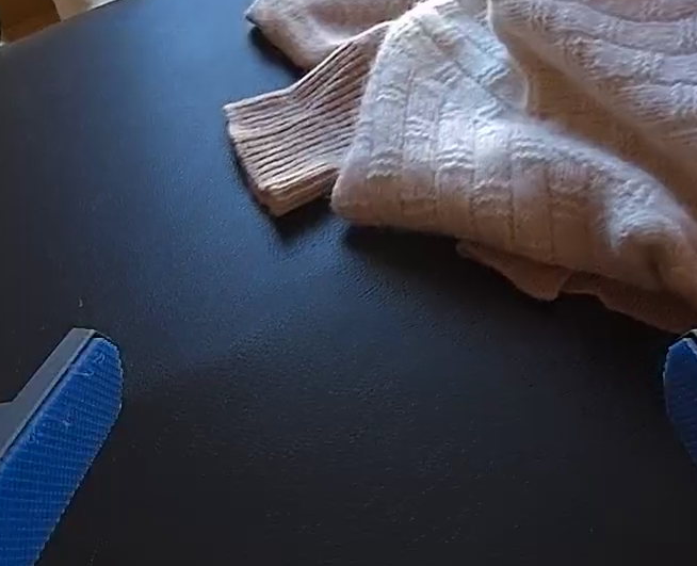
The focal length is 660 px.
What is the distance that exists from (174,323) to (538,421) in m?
0.16

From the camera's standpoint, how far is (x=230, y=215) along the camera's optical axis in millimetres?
313

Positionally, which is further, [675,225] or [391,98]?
[391,98]

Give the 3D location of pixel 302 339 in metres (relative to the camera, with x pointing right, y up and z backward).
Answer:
(-0.019, -0.024, -0.268)

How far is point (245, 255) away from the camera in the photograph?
29.7 centimetres

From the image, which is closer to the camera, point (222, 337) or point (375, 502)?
point (375, 502)

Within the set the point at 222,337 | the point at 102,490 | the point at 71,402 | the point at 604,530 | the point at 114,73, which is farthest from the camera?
the point at 114,73

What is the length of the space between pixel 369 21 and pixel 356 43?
53mm

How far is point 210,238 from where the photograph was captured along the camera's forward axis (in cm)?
30.5

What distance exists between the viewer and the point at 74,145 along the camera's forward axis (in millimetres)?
358

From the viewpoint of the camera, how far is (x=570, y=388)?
0.24m

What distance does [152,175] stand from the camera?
33.5 centimetres

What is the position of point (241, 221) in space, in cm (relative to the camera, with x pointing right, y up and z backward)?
(-5.2, 2.9, -31.1)

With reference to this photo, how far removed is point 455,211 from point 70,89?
0.28 meters

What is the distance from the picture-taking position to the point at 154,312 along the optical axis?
0.929 feet

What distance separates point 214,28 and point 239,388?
0.901ft

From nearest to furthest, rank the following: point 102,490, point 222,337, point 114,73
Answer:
point 102,490, point 222,337, point 114,73

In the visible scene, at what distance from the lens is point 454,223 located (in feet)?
0.88

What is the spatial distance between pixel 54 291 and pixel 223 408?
0.11 meters

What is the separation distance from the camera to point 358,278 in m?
0.28

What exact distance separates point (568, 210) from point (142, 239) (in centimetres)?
19.9

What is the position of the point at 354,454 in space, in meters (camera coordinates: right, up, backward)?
(0.002, -0.064, -0.236)

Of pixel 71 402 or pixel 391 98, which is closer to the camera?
pixel 71 402
